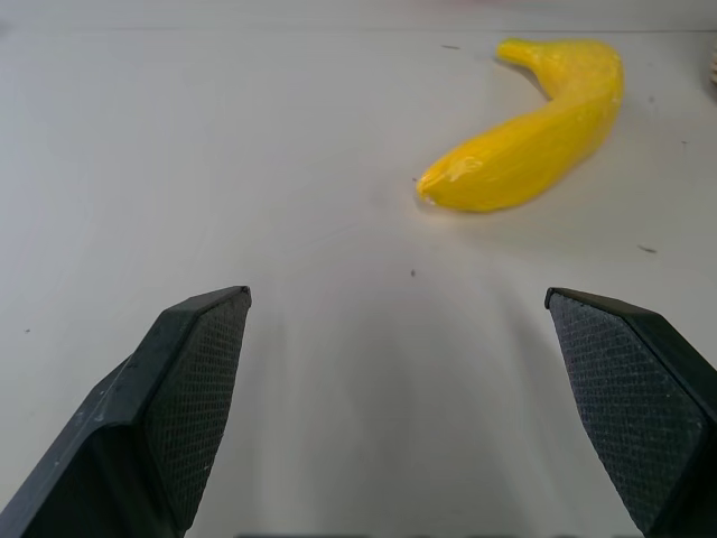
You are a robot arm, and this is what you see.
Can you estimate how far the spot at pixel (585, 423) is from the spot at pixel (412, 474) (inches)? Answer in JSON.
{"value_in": 1.6}

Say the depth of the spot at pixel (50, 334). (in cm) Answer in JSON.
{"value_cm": 12.7}

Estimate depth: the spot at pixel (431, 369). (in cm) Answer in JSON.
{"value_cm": 12.3}

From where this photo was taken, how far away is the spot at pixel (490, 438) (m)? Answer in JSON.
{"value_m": 0.110}

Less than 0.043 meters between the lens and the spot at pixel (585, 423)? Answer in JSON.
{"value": false}

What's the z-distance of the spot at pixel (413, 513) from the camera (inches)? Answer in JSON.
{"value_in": 3.9}

